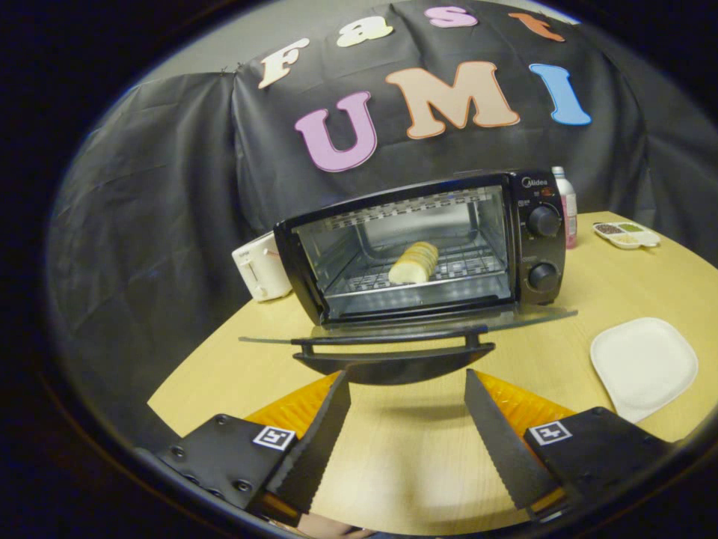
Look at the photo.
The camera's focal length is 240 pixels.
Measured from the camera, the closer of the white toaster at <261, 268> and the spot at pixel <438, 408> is the spot at pixel <438, 408>.
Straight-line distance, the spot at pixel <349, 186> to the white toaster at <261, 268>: 0.44 meters.
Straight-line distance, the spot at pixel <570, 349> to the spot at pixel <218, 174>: 1.17 meters.
